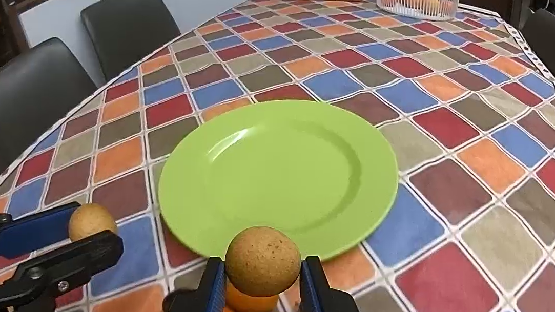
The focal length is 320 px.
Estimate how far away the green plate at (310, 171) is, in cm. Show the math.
Actual size ≈ 21.8 cm
Opposite edges: (160, 177), (397, 181)
Apparent size = √((397 − 160)² + (181 − 177)²) = 237 px
Distance from the camera = focal length × actual size ÷ apparent size = 320 × 21.8 ÷ 237 = 29.4 cm
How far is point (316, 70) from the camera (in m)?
0.470
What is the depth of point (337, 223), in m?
0.239
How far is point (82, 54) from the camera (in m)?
0.935
